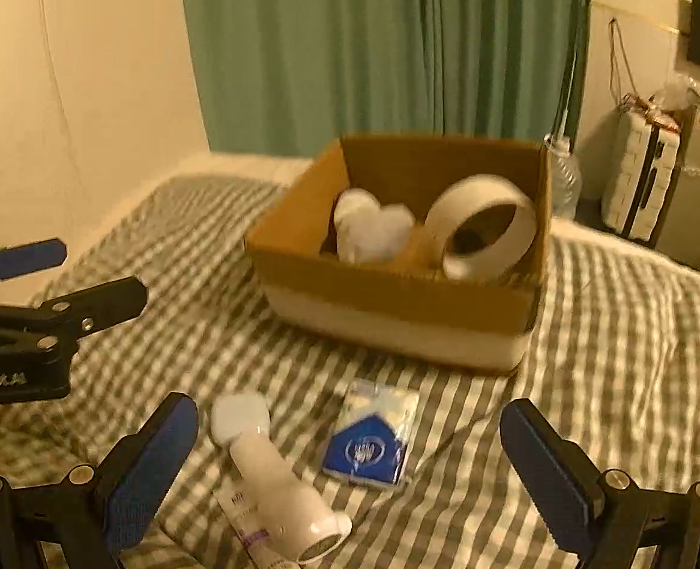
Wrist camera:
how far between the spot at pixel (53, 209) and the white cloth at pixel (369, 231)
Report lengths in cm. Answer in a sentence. Measured in 3D, the distance from the spot at pixel (53, 209) to the white cloth at pixel (369, 231) is 61 cm.
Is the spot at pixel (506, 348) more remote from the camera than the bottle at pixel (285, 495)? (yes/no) Yes.
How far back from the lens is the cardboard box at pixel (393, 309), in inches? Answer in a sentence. From where the picture was taken, the cardboard box at pixel (393, 309) is about 10 in away.
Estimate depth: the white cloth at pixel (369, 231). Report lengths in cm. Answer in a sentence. The z-distance from the camera to the white cloth at pixel (369, 231) is 35 cm.
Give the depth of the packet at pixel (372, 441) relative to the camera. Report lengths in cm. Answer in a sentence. The packet at pixel (372, 441) appears at a camera distance of 24 cm.
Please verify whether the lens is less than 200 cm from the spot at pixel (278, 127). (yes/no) Yes.
